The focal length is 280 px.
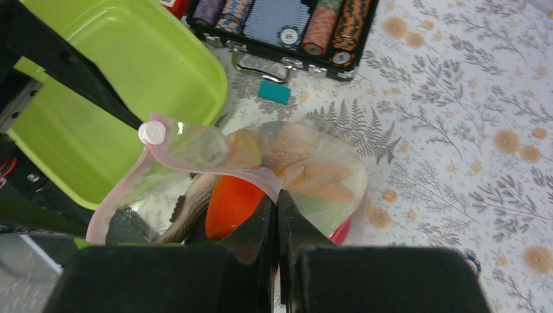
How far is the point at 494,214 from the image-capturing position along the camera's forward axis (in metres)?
0.431

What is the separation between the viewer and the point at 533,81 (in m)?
0.464

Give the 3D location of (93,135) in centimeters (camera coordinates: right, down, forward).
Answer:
(-31.4, -4.1, 47.3)

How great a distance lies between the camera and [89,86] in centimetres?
18.4

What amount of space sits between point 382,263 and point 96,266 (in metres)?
0.033

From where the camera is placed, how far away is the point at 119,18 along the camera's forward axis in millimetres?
506

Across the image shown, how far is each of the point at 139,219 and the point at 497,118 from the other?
0.603 meters

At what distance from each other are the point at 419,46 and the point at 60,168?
600 mm

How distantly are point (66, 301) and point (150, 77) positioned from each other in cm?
52.2

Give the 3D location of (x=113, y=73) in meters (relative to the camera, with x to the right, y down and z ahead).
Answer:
(-0.291, -0.152, 0.490)

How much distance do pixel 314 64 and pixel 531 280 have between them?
45.8cm

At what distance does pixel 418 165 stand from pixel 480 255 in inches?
6.38

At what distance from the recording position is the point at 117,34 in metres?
0.501

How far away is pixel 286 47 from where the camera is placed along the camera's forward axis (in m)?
0.457

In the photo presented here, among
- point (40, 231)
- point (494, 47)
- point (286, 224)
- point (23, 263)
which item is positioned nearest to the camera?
point (286, 224)

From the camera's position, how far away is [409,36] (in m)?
0.484

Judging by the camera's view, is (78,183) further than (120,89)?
No

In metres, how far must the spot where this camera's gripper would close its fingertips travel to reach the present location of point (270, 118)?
0.332

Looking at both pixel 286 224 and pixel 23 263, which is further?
pixel 23 263

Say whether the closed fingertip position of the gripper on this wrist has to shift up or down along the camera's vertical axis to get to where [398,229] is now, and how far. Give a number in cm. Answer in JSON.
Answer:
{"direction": "down", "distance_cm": 9.0}

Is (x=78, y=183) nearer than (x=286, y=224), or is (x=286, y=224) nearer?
(x=286, y=224)

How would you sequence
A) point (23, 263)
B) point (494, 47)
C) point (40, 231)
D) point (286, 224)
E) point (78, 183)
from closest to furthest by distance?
point (286, 224) → point (40, 231) → point (78, 183) → point (23, 263) → point (494, 47)

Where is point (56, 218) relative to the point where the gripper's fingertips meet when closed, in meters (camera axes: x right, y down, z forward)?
(-0.169, 0.027, 0.064)

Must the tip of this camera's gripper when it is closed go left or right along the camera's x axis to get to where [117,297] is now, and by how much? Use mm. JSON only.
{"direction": "left", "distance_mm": 17}

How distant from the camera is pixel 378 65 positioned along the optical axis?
1.566 feet

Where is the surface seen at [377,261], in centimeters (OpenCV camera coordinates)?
(1.1, 1.2, 3.2)

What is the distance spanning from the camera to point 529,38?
47.6cm
